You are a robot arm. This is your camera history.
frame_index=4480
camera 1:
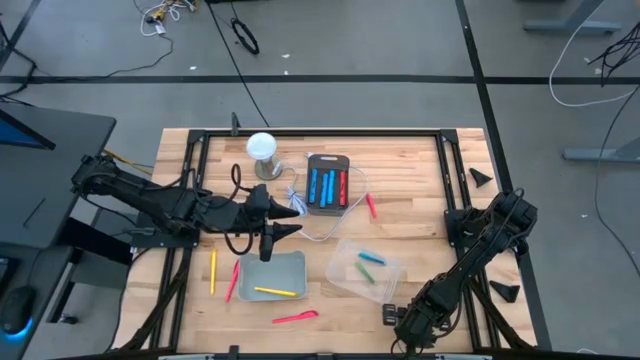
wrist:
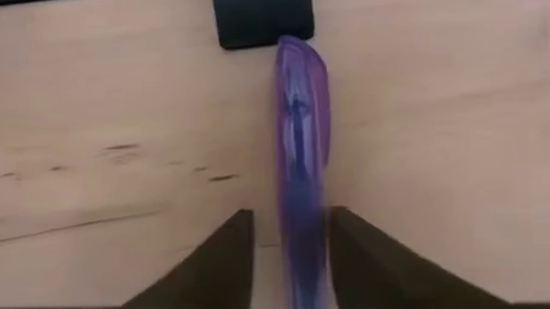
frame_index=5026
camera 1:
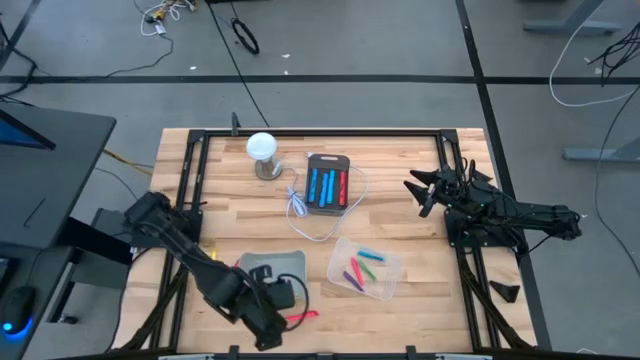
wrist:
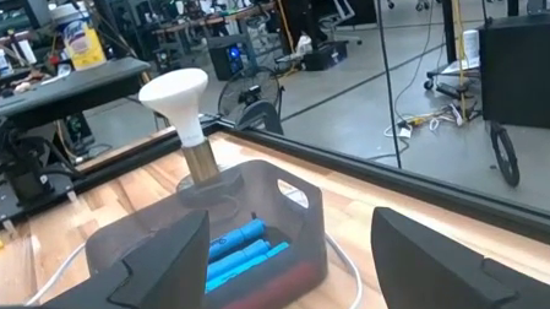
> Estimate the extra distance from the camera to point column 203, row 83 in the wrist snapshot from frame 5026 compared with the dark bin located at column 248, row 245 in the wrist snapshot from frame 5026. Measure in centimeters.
about 10.0 cm
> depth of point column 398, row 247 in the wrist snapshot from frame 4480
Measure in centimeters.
about 8.1 cm
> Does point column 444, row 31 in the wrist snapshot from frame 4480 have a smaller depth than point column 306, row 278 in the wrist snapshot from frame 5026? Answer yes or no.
yes
